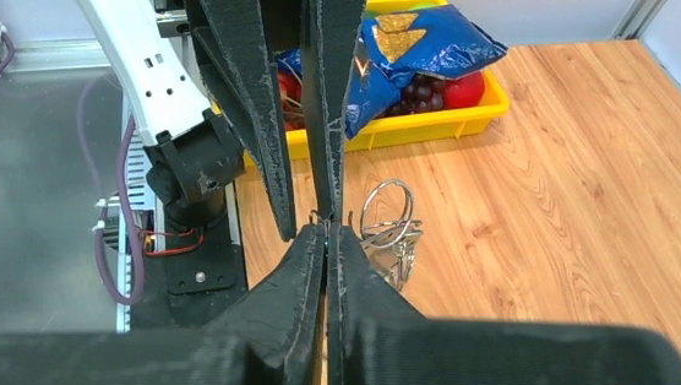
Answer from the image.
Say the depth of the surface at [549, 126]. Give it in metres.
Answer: Roughly 0.751 metres.
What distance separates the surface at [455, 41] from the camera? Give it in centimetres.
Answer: Roughly 63.1 centimetres.
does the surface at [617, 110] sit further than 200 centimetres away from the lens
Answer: No.
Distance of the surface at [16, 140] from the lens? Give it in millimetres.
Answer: Roughly 621 millimetres.
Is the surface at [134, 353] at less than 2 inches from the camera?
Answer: Yes.
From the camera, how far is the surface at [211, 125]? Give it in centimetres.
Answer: Roughly 48.3 centimetres.
